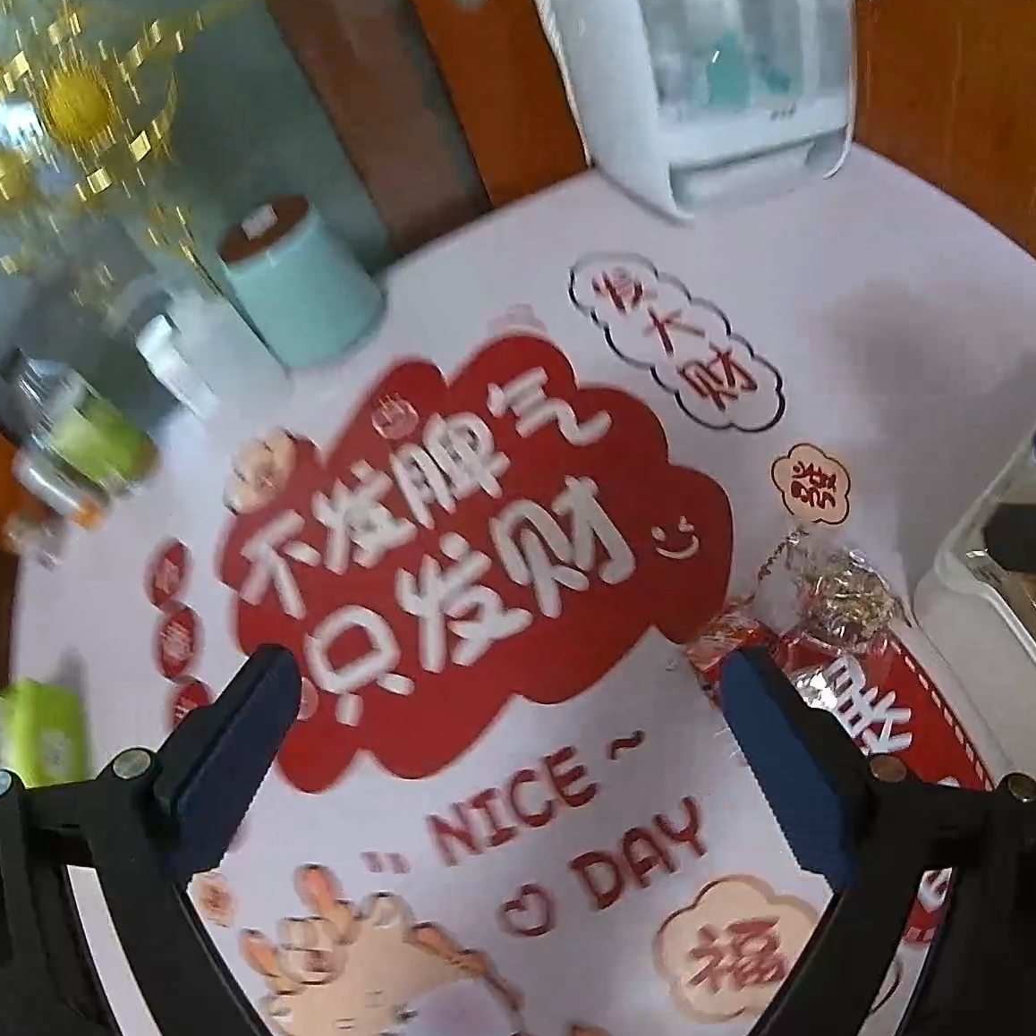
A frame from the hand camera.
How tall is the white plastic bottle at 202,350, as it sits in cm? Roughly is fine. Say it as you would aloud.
Twelve centimetres

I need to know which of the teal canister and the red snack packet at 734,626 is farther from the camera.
The teal canister

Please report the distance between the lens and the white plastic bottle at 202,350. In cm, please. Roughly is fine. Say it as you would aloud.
Thirty-nine centimetres

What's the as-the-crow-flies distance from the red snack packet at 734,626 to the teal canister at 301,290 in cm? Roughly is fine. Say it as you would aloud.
Thirty-nine centimetres

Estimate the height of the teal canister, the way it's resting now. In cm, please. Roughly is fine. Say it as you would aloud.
Thirteen centimetres

